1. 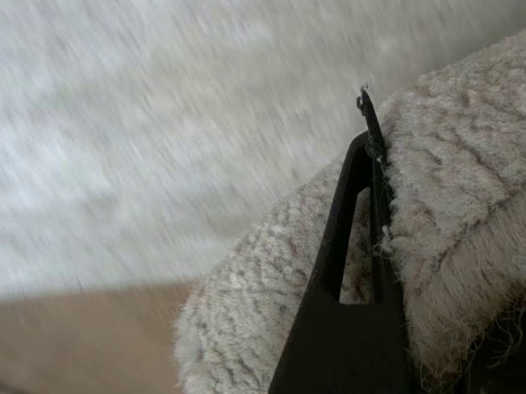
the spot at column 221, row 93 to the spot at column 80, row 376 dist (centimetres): 52.2
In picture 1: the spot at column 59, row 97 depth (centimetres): 37.8
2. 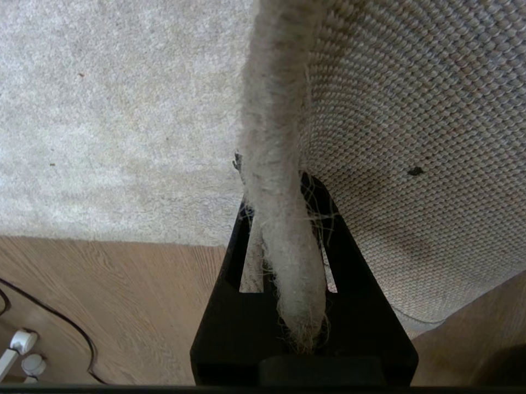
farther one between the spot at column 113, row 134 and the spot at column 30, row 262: spot at column 30, row 262
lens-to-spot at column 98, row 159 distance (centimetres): 35.2
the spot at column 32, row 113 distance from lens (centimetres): 32.8
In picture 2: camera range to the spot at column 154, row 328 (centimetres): 60.1
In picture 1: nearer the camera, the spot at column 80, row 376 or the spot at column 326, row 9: spot at column 326, row 9
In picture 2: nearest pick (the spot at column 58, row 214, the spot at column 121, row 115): spot at column 121, row 115
